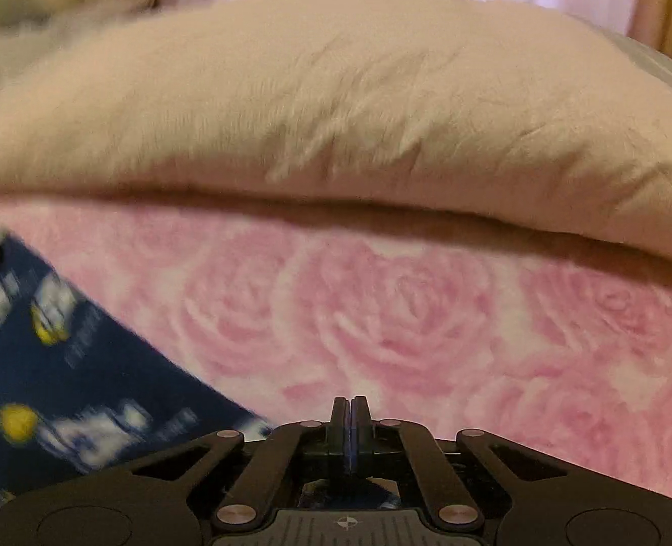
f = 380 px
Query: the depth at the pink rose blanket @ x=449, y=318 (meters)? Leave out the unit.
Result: 0.193
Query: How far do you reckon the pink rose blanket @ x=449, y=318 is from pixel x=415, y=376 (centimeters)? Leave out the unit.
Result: 4.0
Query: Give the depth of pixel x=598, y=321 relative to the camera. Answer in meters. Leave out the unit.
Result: 0.183
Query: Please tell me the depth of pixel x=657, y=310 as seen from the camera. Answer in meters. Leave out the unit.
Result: 0.184
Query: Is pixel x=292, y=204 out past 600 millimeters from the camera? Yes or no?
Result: No
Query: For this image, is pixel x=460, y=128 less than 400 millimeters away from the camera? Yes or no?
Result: Yes
